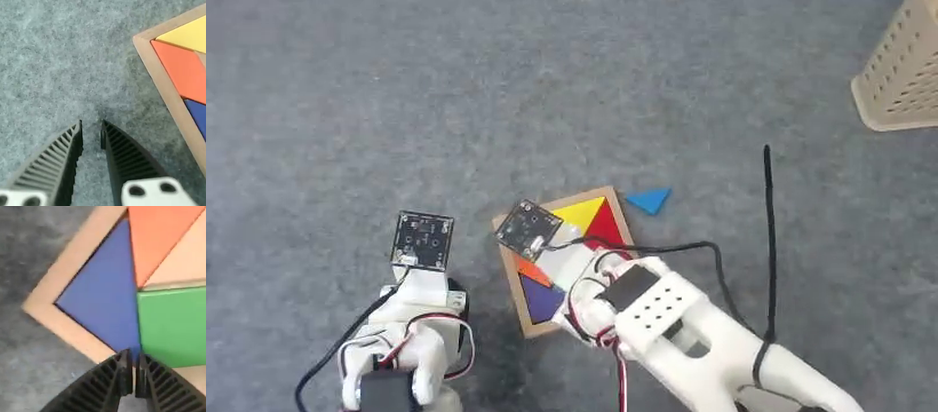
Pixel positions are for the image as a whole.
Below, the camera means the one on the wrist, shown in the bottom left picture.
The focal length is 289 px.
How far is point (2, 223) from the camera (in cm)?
12.4
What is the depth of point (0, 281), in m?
0.13
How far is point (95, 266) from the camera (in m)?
0.12
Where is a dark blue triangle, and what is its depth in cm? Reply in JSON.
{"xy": [102, 296], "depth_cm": 12.3}
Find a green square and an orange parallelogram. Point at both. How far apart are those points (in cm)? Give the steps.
Green square: at (178, 326), depth ≈ 12.5 cm
Orange parallelogram: at (169, 212), depth ≈ 12.3 cm
Offset in the image plane ≈ 4.9 cm
Depth offset = 12.5 − 12.3 = 0.2 cm
Total distance = √(offset in the image plane² + depth offset²) = √(4.9² + 0.2²) = 4.9 cm
